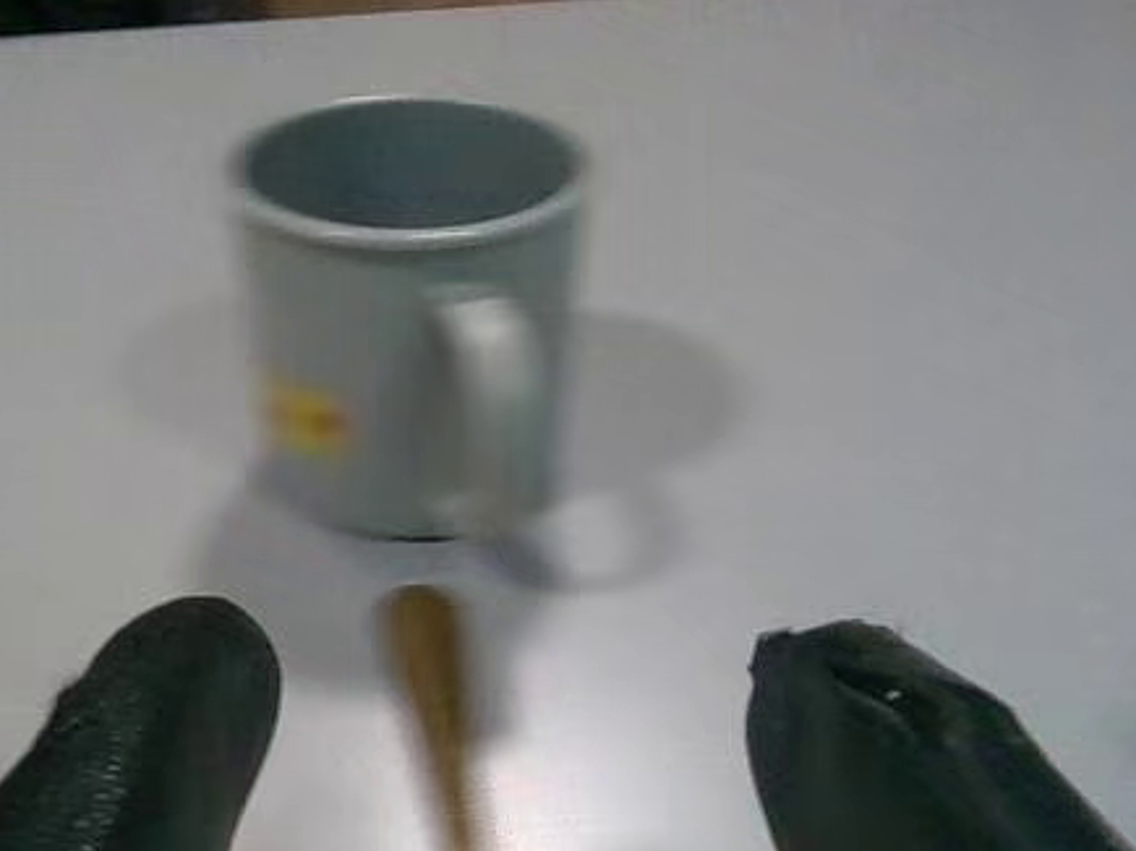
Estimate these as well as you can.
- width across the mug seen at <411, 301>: 6.8 cm
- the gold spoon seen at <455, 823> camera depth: 20.1 cm
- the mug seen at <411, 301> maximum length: 10.7 cm
